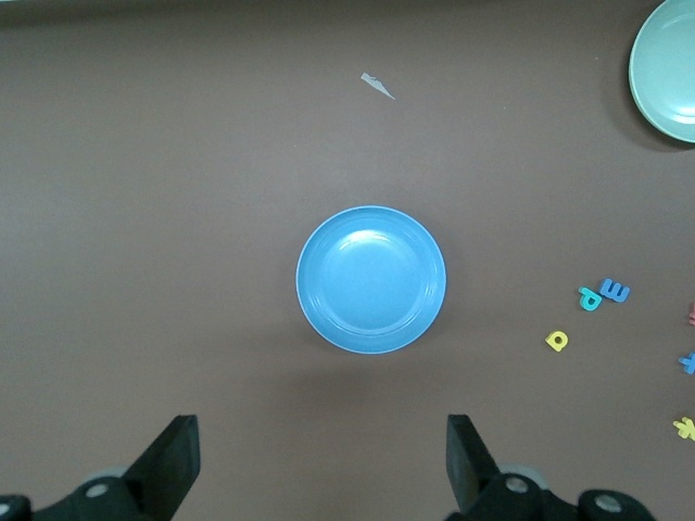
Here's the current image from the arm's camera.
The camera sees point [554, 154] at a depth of 22.3in.
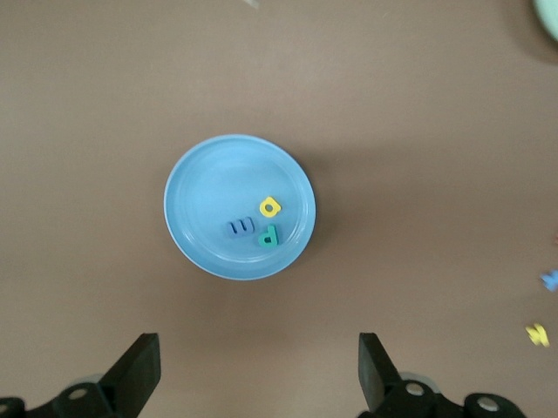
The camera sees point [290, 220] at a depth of 18.0in.
